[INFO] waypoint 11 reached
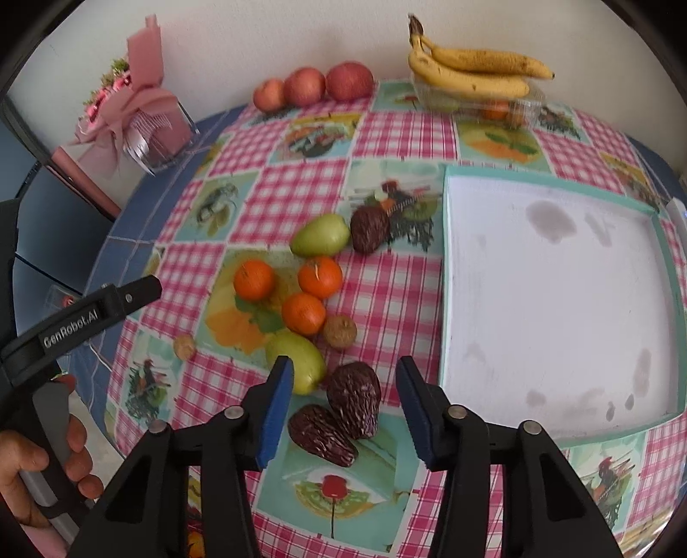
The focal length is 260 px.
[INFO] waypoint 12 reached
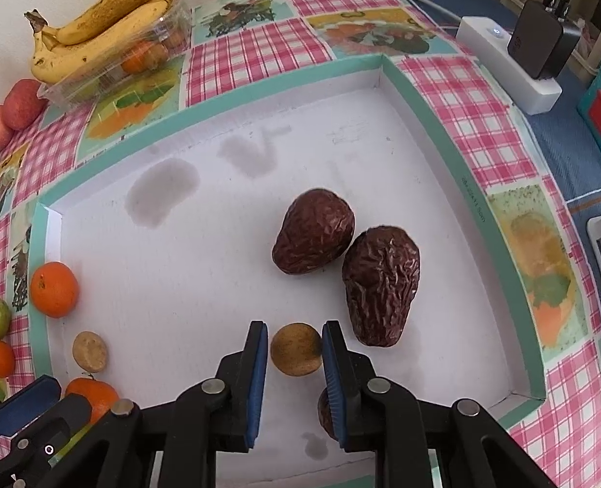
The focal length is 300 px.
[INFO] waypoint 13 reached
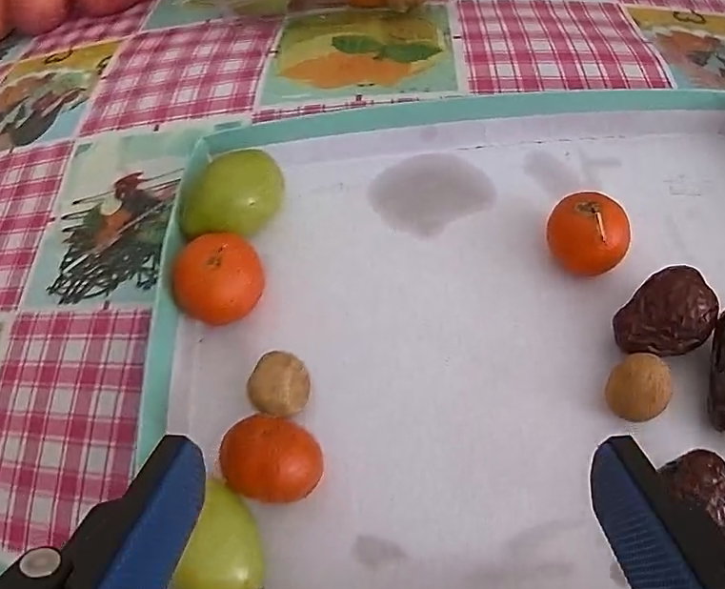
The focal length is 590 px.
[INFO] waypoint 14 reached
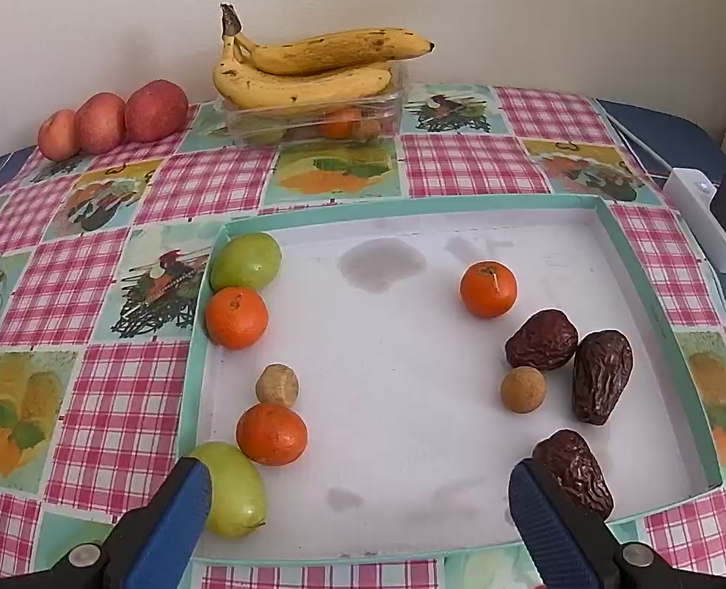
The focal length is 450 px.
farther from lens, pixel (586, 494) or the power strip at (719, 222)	The power strip at (719, 222)
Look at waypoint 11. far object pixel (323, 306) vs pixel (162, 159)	Pixel (162, 159)
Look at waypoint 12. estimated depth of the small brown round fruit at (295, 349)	12cm
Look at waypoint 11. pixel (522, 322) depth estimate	17cm
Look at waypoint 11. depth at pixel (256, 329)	23cm
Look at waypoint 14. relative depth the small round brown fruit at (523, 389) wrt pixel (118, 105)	-24cm
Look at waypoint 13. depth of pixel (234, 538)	18cm
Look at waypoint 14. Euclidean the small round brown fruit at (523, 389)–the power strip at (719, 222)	28cm
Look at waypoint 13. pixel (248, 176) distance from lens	26cm
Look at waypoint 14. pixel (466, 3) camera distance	44cm
